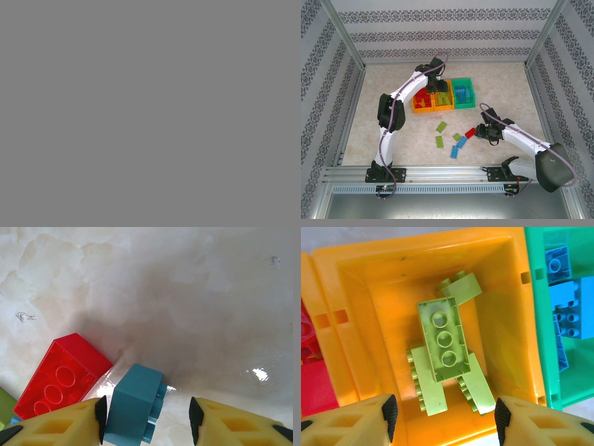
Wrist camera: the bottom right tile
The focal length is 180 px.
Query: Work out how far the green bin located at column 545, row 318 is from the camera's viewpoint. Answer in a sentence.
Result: From the lens, the green bin located at column 545, row 318 is about 120 mm away.
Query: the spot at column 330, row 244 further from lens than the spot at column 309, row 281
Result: yes
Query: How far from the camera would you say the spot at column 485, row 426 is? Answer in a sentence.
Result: The image puts the spot at column 485, row 426 at a depth of 166 mm.
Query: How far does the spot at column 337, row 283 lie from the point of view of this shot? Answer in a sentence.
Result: The spot at column 337, row 283 has a depth from the camera of 91 mm.
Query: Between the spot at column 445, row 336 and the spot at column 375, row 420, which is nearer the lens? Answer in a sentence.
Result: Measured from the camera, the closer of the spot at column 375, row 420 and the spot at column 445, row 336 is the spot at column 375, row 420.
